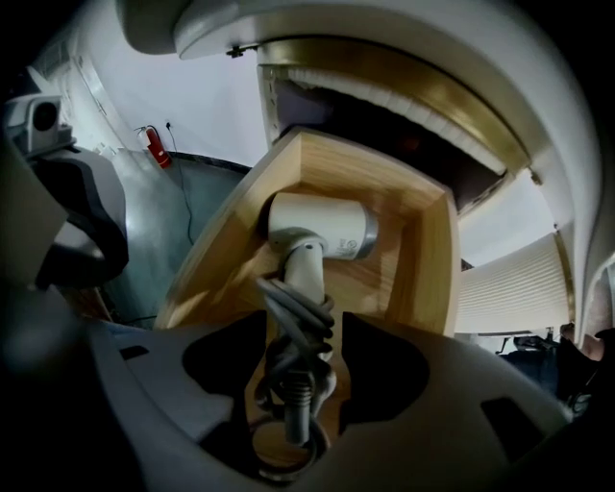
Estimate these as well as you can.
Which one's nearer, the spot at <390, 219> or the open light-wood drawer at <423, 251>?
open light-wood drawer at <423, 251>
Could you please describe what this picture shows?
A wide-angle wrist or gripper camera looks down into an open light-wood drawer holding a white hair dryer with its grey cord wrapped around the handle, with a red fire extinguisher by the wall in the background.
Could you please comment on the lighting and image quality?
The image has strong fisheye distortion, dark edges and slightly soft detail, though the middle is lit well enough to see clearly.
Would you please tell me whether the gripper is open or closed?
The gripper is open, with a gap between its two dark fingers.
